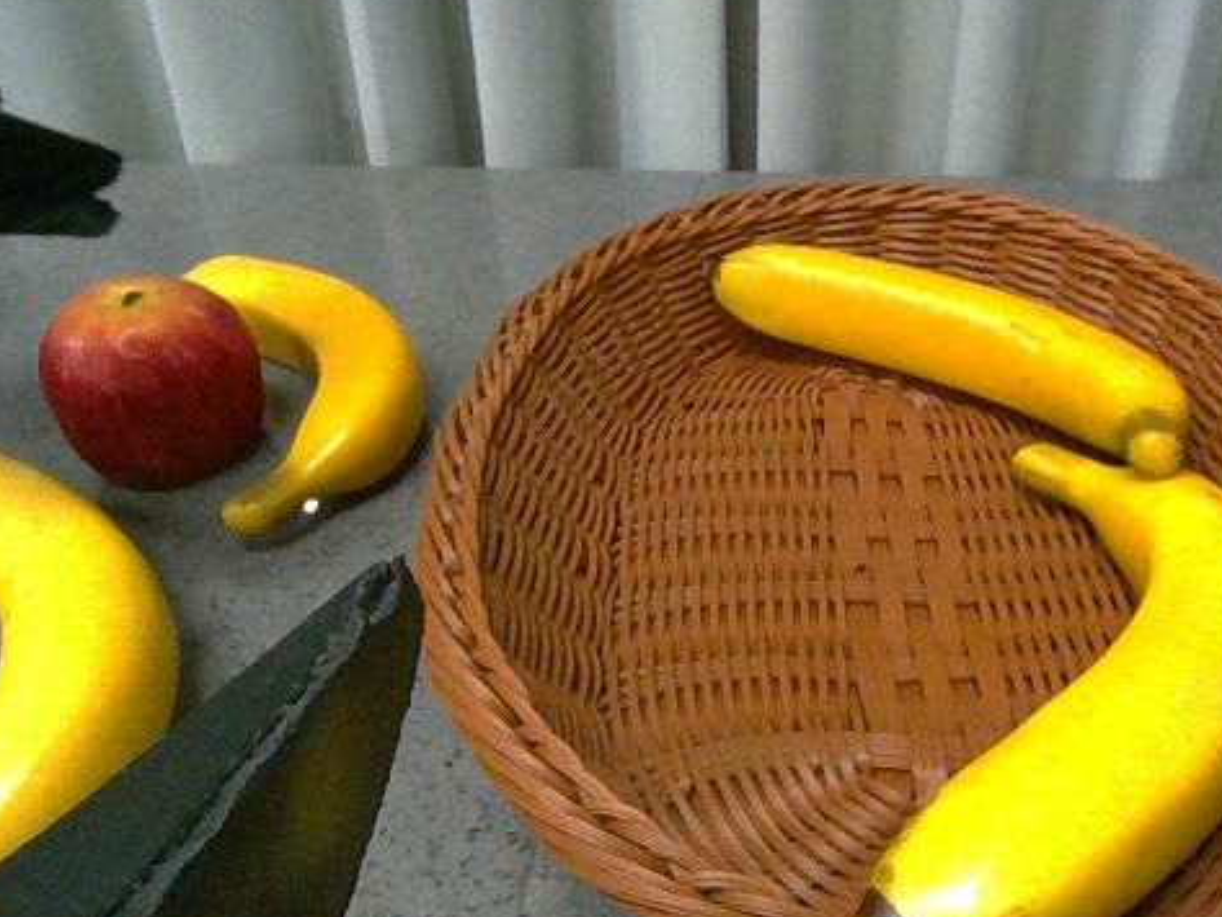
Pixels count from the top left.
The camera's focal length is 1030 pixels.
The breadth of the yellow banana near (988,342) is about four centimetres.
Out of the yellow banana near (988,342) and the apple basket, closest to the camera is the apple basket.
